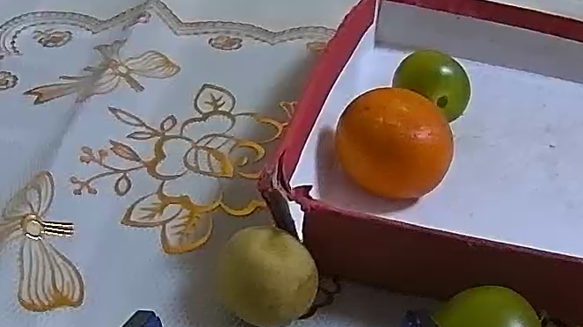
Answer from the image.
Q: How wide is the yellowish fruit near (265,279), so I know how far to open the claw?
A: ~2.9 centimetres
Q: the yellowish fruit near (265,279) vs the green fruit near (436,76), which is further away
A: the green fruit
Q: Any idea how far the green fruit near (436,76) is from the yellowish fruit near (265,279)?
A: ~13.5 centimetres
